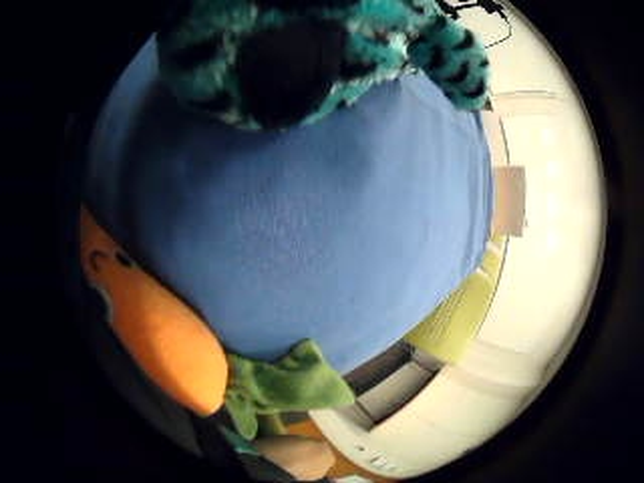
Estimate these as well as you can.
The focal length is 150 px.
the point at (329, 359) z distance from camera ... 9.1cm
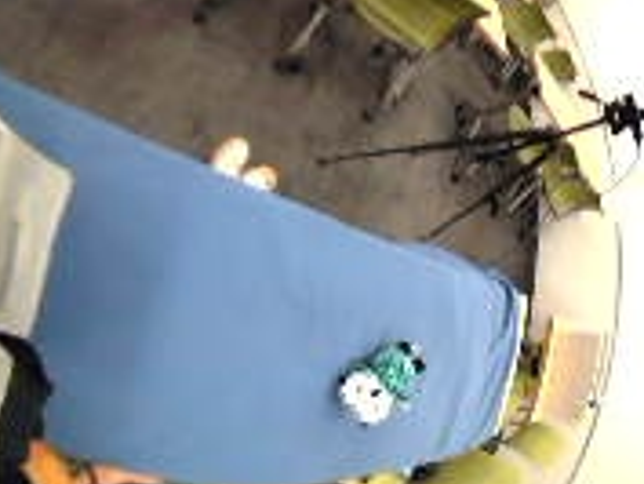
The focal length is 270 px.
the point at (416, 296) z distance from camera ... 50.5cm
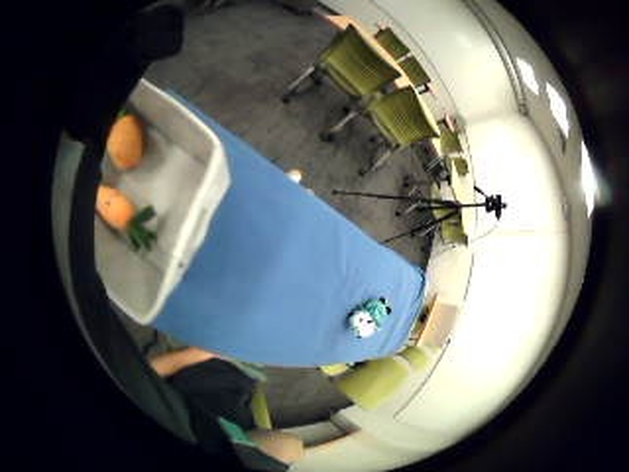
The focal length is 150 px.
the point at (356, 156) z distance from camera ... 121.6cm
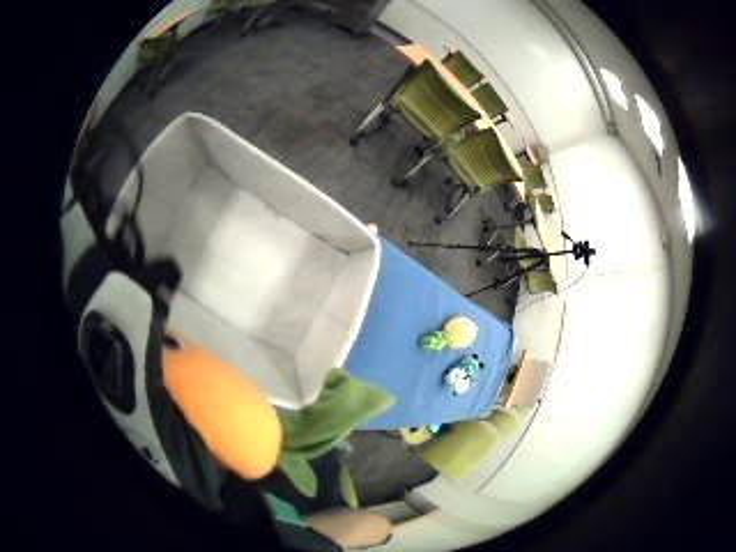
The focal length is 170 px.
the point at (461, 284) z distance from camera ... 159.8cm
